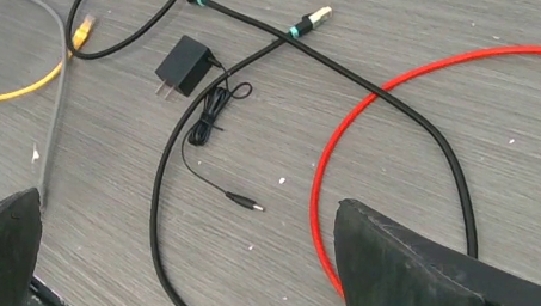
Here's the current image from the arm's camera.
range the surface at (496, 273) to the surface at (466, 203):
0.31 m
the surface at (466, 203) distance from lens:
0.40 m
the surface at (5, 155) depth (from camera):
0.54 m
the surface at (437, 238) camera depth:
0.40 m
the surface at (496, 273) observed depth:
0.10 m
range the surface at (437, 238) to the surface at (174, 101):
0.27 m
